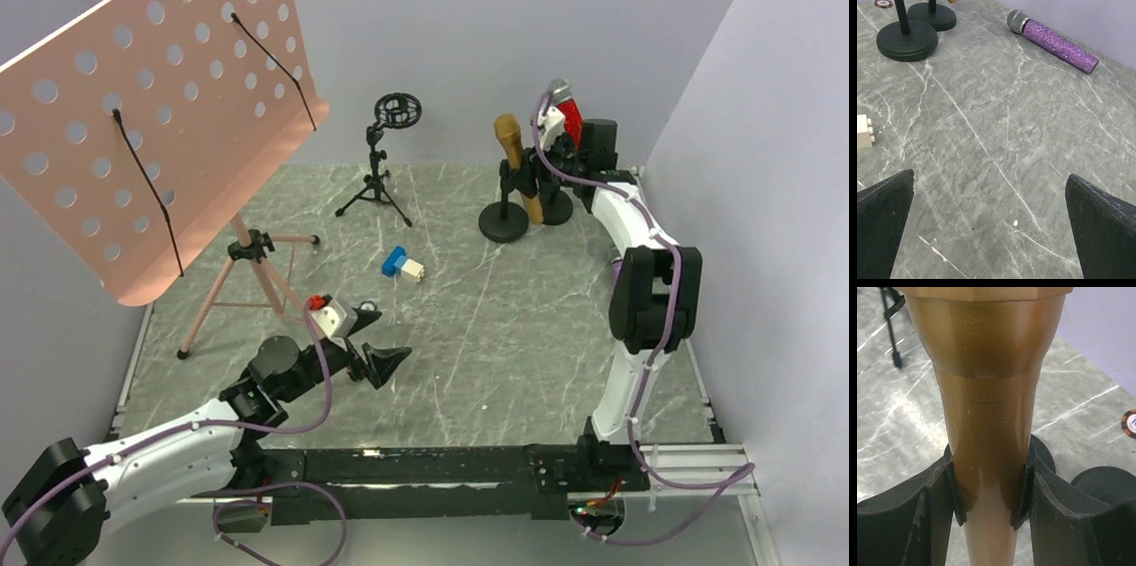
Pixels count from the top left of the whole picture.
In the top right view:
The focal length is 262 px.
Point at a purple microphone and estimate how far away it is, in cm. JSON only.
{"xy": [1054, 46], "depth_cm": 58.1}
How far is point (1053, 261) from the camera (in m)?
0.299
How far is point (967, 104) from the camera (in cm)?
44.0
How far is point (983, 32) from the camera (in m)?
0.606
